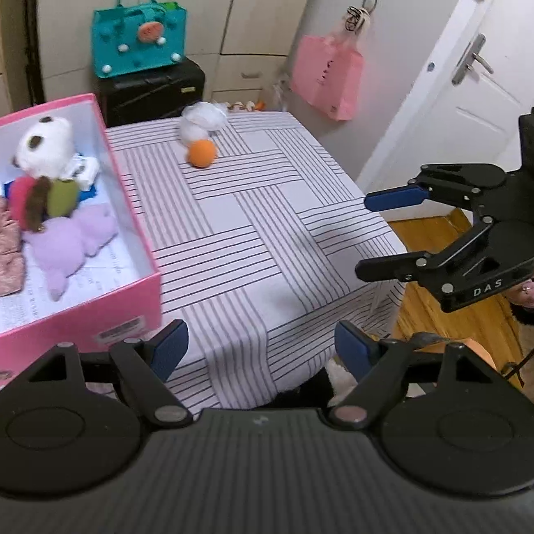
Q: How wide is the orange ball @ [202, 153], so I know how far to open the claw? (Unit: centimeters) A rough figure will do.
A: 4 cm
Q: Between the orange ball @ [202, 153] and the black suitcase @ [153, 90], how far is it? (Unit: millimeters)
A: 614 mm
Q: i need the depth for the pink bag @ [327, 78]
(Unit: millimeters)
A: 966 mm
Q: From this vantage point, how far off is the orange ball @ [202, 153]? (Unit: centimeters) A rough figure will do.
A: 41 cm
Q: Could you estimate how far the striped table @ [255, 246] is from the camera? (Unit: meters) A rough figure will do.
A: 0.38 m
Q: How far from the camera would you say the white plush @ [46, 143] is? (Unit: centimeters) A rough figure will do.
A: 26 cm
